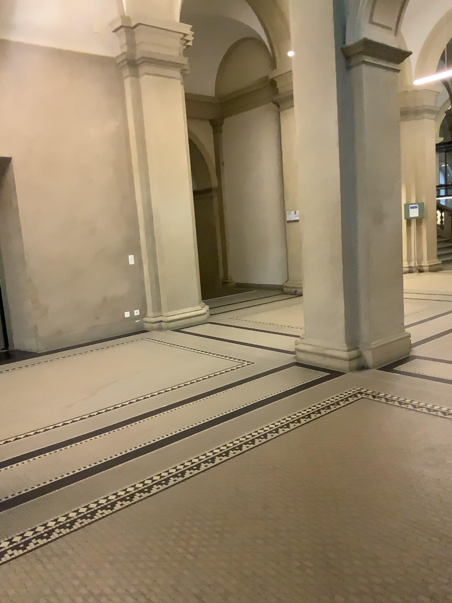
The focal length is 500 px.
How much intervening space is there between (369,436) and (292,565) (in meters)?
1.49

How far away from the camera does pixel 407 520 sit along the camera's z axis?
2.55 metres

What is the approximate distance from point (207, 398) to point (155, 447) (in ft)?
3.53

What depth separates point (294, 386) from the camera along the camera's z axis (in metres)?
4.75

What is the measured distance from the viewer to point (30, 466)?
3463mm

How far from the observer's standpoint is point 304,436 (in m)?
3.66

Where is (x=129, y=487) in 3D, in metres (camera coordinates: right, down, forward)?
(-0.59, 1.19, 3.10)

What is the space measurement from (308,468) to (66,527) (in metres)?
1.47

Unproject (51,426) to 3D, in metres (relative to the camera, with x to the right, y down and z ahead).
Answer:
(-1.45, 1.10, 4.19)

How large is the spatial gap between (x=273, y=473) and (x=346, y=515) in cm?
62

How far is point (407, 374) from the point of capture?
4730 mm

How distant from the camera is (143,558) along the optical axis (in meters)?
2.40

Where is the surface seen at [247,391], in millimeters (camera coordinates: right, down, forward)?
(212, 915, 4762)

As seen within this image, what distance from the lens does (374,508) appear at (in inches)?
105

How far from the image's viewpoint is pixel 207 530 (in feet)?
8.49

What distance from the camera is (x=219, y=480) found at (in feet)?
10.2
